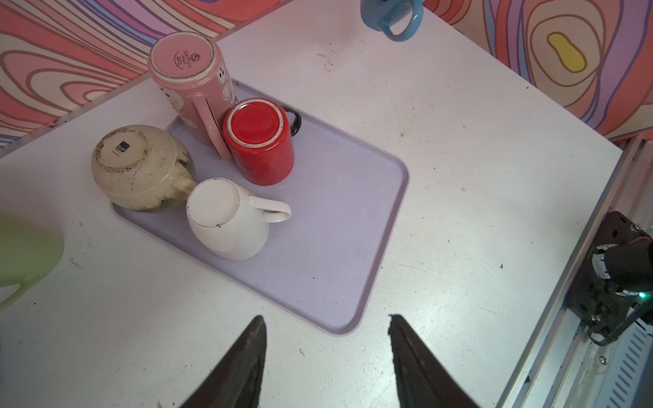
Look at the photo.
### If the gripper wants to steer clear of the cream mug at (230, 217), which way should it move laterally?
right

### Horizontally, relative to the pink mug at (187, 67), is the tray at (314, 269) left or right in the picture?
right

### In this photo, is the gripper on the right or the left side of the blue mug at (382, 13)?
left

### Judging by the image, which way, down or up, should the blue mug at (382, 13) go to reach the tray at (314, 269)?
down

### Take the cream mug at (230, 217) as the reference point: in the frame, is the pink mug at (187, 67) up or down from it?
up

